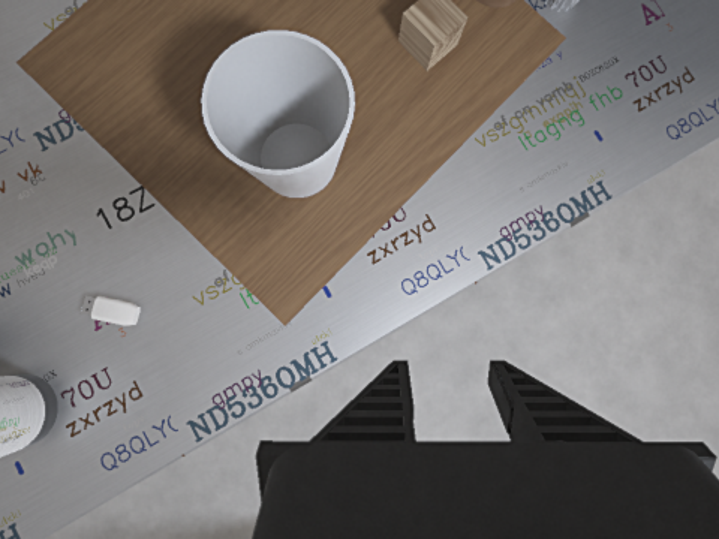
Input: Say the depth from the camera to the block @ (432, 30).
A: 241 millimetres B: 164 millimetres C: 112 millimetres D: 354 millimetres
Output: D
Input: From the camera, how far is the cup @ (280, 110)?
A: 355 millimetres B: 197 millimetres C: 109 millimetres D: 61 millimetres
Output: A
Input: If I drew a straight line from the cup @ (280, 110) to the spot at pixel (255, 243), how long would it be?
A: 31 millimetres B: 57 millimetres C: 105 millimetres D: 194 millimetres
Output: C
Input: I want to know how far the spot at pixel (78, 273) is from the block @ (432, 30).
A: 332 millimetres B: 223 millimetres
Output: A
